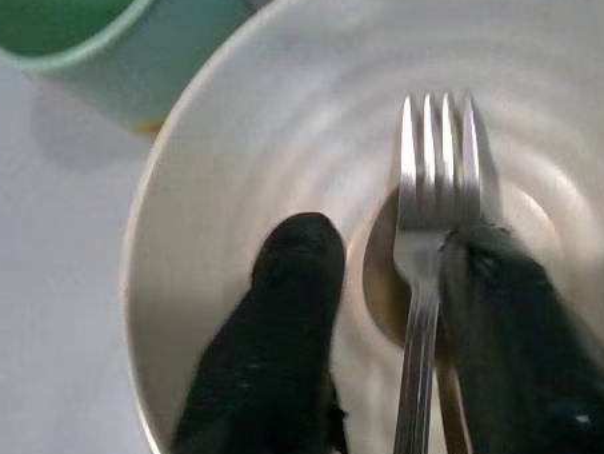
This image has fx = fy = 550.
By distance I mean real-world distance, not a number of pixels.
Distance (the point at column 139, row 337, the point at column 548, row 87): 13.2 centimetres
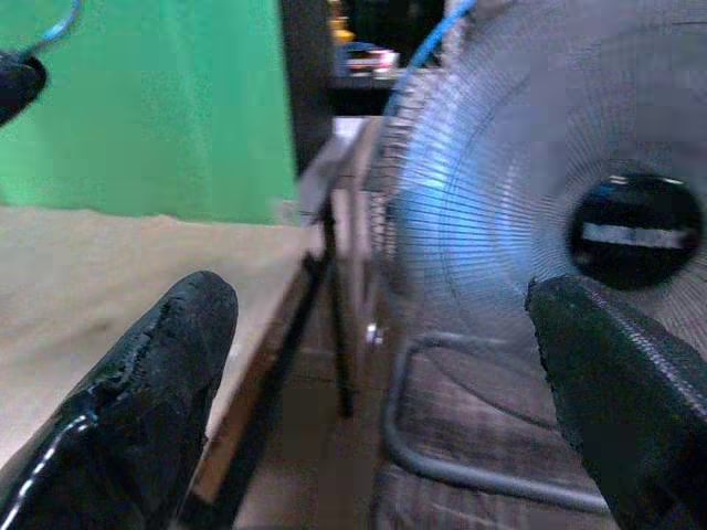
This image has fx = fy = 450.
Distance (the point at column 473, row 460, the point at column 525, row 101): 34.6 centimetres
